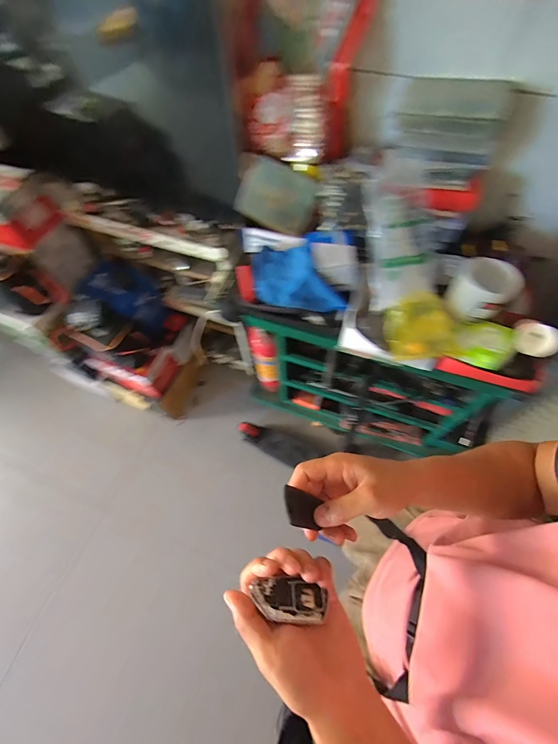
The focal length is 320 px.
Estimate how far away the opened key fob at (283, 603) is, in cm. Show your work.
Edge pixels: (248, 594), (328, 599)
Physical span ≈ 7.4 cm
Span in pixels = √((328 − 248)² + (599 − 594)²) = 80 px
Depth = focal length × physical span ÷ span in pixels = 320 × 7.4 ÷ 80 = 29.6 cm
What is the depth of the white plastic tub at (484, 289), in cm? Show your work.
Edge pixels: (446, 288), (523, 288)
Physical span ≈ 18.2 cm
Span in pixels = 523 − 446 = 77 px
Depth = focal length × physical span ÷ span in pixels = 320 × 18.2 ÷ 77 = 75.6 cm
